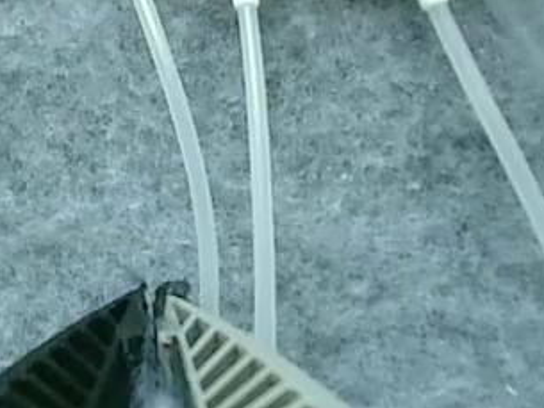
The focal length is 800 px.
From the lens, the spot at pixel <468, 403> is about 133 millimetres away.
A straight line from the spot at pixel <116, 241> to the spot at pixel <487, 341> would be 63 millimetres long.
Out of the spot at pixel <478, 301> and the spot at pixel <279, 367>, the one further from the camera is the spot at pixel <478, 301>.
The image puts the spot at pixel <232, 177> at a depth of 137 millimetres.
